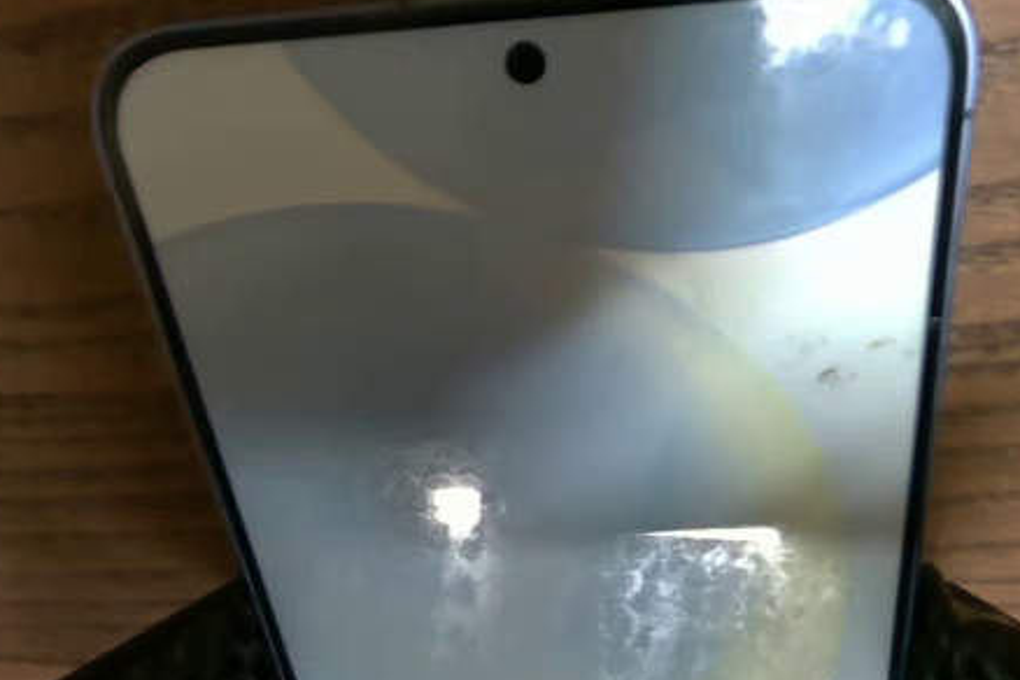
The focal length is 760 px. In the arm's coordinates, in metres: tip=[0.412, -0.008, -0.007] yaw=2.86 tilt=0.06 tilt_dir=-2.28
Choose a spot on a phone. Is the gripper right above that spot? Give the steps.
Phone: at (578, 392)
Spot straight below the gripper: (593, 613)
Error right in the picture ≈ -0.002 m
Error up in the picture ≈ 0.033 m
Picture right, in the arm's axes = (cos(yaw), sin(yaw)) = (cos(2.86), sin(2.86)) = (-0.961, 0.278)
Picture up, in the arm's axes = (-sin(yaw), cos(yaw)) = (-0.278, -0.961)
Move = error right × picture right + error up × picture up = -0.002 × (-0.961, 0.278) + 0.033 × (-0.278, -0.961) = (-0.007, -0.032) m
Target = tip + move = (0.412, -0.008) + (-0.007, -0.032) = (0.405, -0.040) m
Distance to move = √((-0.007)² + (-0.032)²) = 0.033 m
Lined up (within 0.02 m)? 0.033 ≥ 0.02, so no
